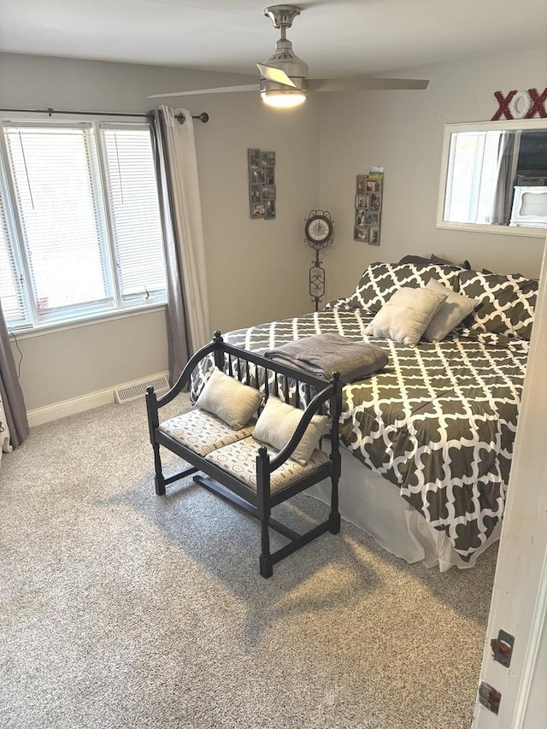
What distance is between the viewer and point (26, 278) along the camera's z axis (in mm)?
3781

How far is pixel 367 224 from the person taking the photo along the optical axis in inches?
193

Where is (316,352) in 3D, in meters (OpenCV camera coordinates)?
(0.24, -0.07, 2.95)

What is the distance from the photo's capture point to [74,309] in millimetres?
4117

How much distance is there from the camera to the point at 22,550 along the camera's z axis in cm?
273

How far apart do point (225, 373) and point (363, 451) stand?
101cm

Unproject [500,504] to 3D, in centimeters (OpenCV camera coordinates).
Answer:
(104, 64, 242)

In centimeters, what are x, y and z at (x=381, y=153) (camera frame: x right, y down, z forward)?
(95, -186, 464)

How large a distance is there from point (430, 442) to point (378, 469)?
0.33m

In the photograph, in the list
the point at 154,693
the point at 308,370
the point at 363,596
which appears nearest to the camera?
the point at 154,693

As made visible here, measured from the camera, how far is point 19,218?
144 inches

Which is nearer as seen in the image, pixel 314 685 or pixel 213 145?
pixel 314 685

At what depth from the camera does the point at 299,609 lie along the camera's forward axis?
7.61 feet

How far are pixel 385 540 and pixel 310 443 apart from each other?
642 mm

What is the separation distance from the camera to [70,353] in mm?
4098

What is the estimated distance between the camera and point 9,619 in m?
2.32

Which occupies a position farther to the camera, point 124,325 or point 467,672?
point 124,325

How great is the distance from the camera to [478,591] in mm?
2381

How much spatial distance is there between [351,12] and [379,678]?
291 cm

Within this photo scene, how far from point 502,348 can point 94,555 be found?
104 inches

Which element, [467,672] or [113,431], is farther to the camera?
[113,431]

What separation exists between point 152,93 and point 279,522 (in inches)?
129

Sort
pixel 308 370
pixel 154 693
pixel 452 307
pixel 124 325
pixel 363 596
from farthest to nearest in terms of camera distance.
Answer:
pixel 124 325 > pixel 452 307 > pixel 308 370 > pixel 363 596 > pixel 154 693
